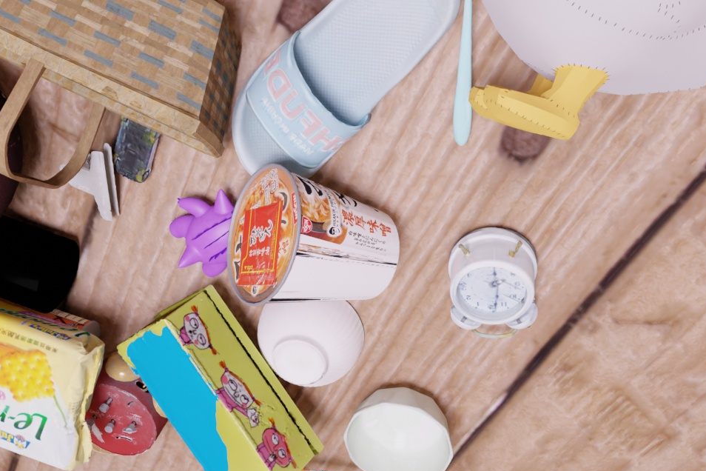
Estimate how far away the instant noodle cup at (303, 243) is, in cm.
61.5
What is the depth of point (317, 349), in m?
0.694
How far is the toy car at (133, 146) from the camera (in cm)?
66.9
